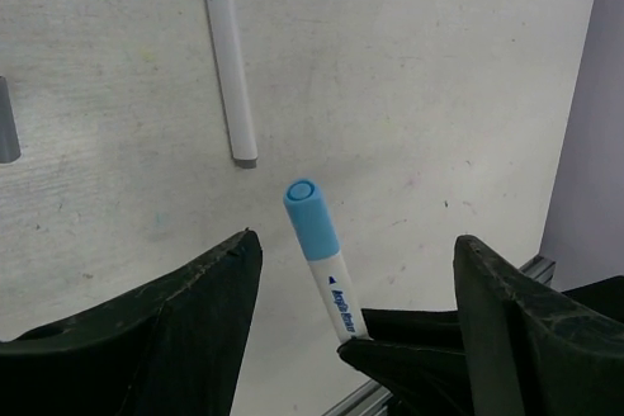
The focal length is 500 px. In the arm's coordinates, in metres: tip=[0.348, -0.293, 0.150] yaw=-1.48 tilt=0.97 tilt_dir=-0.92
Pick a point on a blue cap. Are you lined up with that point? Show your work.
Blue cap: at (305, 220)
Where the gripper would land, going straight down: (300, 220)
Offset right in the image: about 0.002 m
Offset up in the image: about 0.000 m
Image right, in the arm's axes = (cos(yaw), sin(yaw)) = (cos(-1.48), sin(-1.48)) = (0.091, -0.996)
Image up, in the arm's axes = (-sin(yaw), cos(yaw)) = (0.996, 0.091)
Move = offset right * image right + offset up * image up = 0.002 * (0.091, -0.996) + 0.000 * (0.996, 0.091) = (0.000, -0.002) m
Goal = tip + move = (0.348, -0.293) + (0.000, -0.002) = (0.348, -0.295) m
Length of the move = sqrt(0.000^2 + (-0.002)^2) = 0.002 m
Lined up (within 0.02 m)? 0.002 < 0.02, so yes
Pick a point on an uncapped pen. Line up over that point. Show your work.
Uncapped pen: at (230, 70)
Where the gripper would land, going straight down: (300, 220)
Offset right in the image: about 0.049 m, after correcting for the viewing angle (in raw pixels, the point is left of the landing spot)
Offset up in the image: about 0.029 m
Image right, in the arm's axes = (cos(yaw), sin(yaw)) = (cos(-1.48), sin(-1.48)) = (0.091, -0.996)
Image up, in the arm's axes = (-sin(yaw), cos(yaw)) = (0.996, 0.091)
Move = offset right * image right + offset up * image up = 0.049 * (0.091, -0.996) + 0.029 * (0.996, 0.091) = (0.033, -0.046) m
Goal = tip + move = (0.348, -0.293) + (0.033, -0.046) = (0.381, -0.339) m
Length of the move = sqrt(0.033^2 + (-0.046)^2) = 0.057 m
Already lined up (within 0.02 m)? 0.057 >= 0.02, so no
